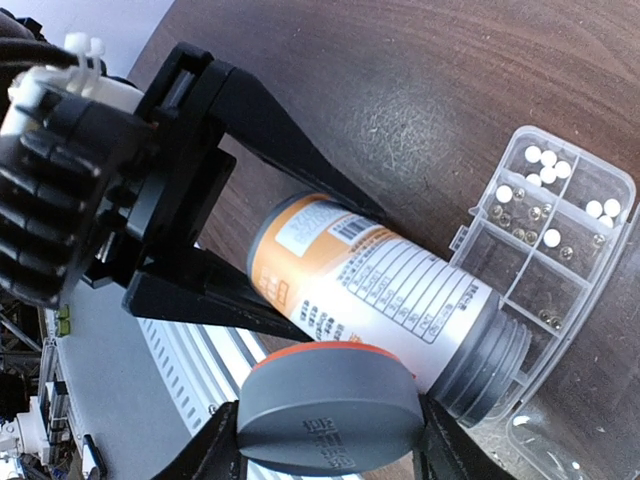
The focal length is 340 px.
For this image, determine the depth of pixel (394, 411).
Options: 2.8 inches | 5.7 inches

2.8 inches

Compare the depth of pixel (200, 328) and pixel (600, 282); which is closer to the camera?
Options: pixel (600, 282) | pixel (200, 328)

pixel (600, 282)

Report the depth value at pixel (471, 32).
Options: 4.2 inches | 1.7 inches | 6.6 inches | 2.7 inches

6.6 inches

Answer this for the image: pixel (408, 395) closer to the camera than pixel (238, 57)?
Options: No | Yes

Yes

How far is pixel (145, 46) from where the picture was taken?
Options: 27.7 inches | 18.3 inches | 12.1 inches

18.3 inches

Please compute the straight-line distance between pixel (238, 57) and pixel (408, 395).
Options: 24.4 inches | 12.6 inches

12.6 inches

